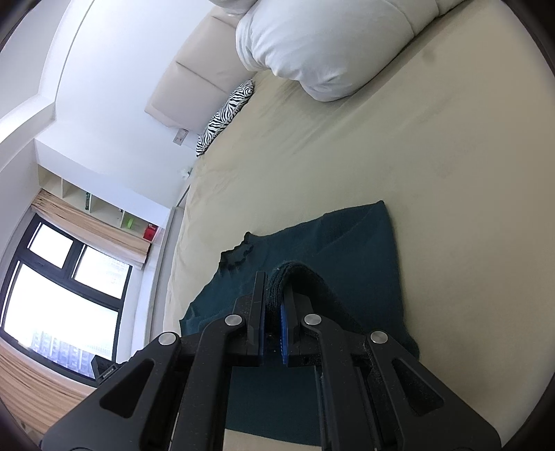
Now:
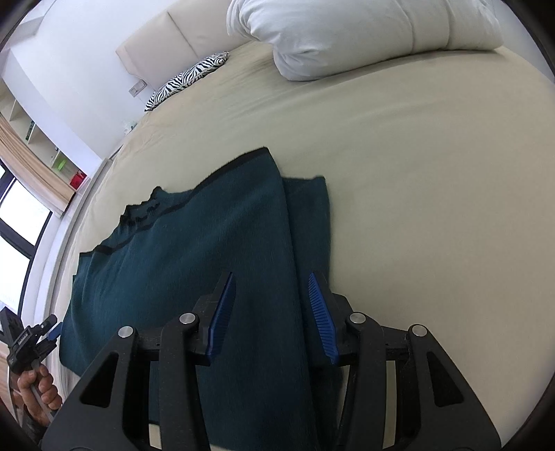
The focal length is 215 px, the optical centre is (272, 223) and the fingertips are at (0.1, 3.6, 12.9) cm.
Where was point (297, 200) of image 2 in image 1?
[366, 225]
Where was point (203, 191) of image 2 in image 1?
[291, 230]
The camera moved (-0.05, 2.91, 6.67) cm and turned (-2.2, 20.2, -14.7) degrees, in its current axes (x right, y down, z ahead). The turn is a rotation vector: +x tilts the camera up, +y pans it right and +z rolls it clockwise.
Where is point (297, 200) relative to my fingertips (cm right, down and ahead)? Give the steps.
Match in image 1: (366, 225)
Lens distortion: too large to triangulate
Estimated depth: about 19.3 cm
Right of the camera = (x - centre x) * depth / focal length = (297 - 272) * 19.3 / 215 = 2.2 cm
Down from the camera = (y - centre y) * depth / focal length = (200 - 223) * 19.3 / 215 = -2.1 cm
Offset = (right, down, depth) - fingertips = (2.2, -2.1, 19.3) - (0.1, 3.6, 12.9) = (2.1, -5.7, 6.4) cm
Between the fingers? no
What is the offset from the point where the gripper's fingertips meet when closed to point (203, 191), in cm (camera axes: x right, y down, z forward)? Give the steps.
Match in image 1: (291, 230)
Lens distortion: small
Corrected for the turn = (291, 230) rotated by (2.2, -20.2, 14.7) degrees = (213, 217)
Disparity in y = 217 - 191 = 26 px
Pixels from centre = 217 - 223 = -6 px
Depth = (focal length * move down - pixels from centre * move ahead) / disparity = (215 * 2.91 - (-6) * 6.67) / 26 = (625.65 - (-40.02)) / 26 = 665.67 / 26 = 25.6 cm
Right of the camera: about -8.6 cm
Down from the camera: about -4.0 cm
Offset = (right, down, depth) - fingertips = (-8.6, -4.0, 25.6) - (0.1, 3.6, 12.9) = (-8.7, -7.6, 12.7) cm
Between the fingers? no
